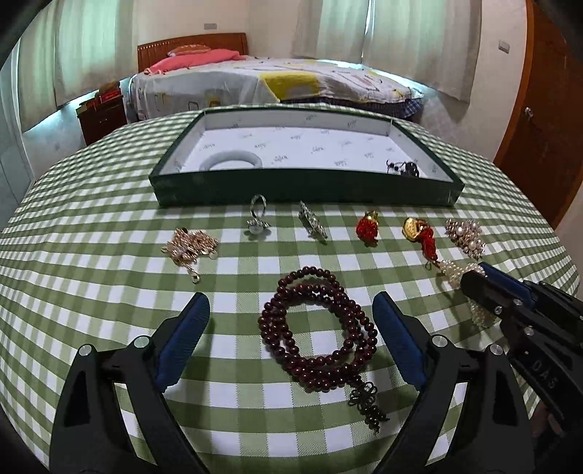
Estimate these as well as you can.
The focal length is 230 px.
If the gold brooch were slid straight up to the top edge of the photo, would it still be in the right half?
no
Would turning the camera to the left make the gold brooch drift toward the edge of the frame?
no
